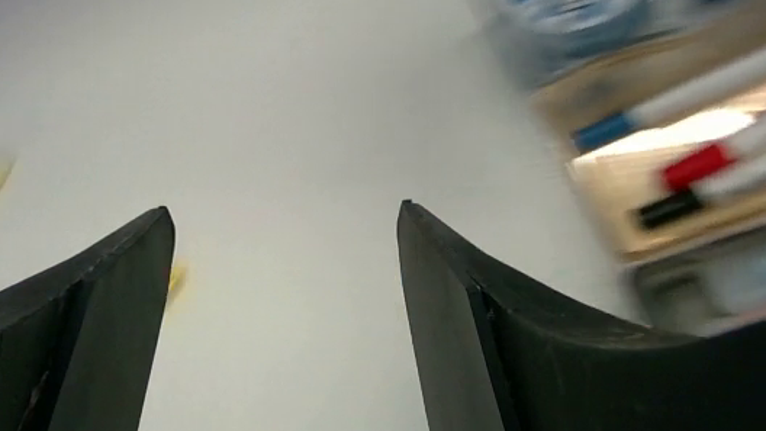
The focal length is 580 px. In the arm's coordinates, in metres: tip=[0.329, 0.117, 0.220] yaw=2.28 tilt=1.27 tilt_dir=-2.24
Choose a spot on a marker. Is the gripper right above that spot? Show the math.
Marker: at (744, 73)
Where the gripper would land: (489, 282)
Gap right in the picture ≈ 0.130 m
Gap up in the picture ≈ 0.082 m
Picture right, in the arm's axes = (cos(yaw), sin(yaw)) = (cos(2.28), sin(2.28)) = (-0.651, 0.759)
Picture up, in the arm's axes = (-sin(yaw), cos(yaw)) = (-0.759, -0.651)
Move = gap right × picture right + gap up × picture up = 0.130 × (-0.651, 0.759) + 0.082 × (-0.759, -0.651) = (-0.147, 0.045) m
Target = tip + move = (0.329, 0.117) + (-0.147, 0.045) = (0.182, 0.162) m
Length of the move = √((-0.147)² + 0.045²) = 0.154 m
Lined up (within 0.02 m)? 0.154 ≥ 0.02, so no
